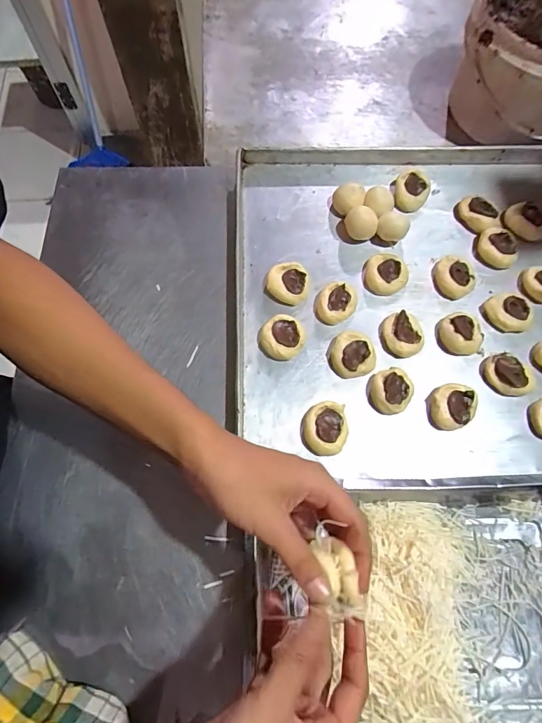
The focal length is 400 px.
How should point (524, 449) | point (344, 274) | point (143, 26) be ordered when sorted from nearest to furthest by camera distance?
point (524, 449) → point (344, 274) → point (143, 26)

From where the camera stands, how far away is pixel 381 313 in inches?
19.79

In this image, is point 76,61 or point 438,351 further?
point 76,61

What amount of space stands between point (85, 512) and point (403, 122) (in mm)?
721

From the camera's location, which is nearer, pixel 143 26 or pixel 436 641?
pixel 436 641

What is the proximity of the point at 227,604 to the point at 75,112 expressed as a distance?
1742 millimetres

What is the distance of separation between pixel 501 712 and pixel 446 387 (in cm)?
30.0

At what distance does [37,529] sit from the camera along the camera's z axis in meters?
0.391

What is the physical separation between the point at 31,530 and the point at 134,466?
110 mm

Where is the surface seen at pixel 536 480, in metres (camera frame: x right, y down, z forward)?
(0.265, 0.119, 0.396)

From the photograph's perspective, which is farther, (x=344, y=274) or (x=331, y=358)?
(x=344, y=274)

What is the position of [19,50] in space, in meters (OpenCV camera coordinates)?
(-1.022, -1.267, 1.611)

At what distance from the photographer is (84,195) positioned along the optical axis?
0.539 metres

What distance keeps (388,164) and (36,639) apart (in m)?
0.707

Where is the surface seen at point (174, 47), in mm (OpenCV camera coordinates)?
(-285, -921, 1163)

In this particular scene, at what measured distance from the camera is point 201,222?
0.529 m

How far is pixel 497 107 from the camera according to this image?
1.915ft

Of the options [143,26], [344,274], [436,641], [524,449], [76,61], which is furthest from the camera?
[76,61]

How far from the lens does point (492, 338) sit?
493mm

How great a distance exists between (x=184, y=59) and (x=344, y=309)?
1.166 m

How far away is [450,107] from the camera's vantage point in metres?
0.660

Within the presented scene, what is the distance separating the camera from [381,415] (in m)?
0.453

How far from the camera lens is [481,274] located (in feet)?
1.717
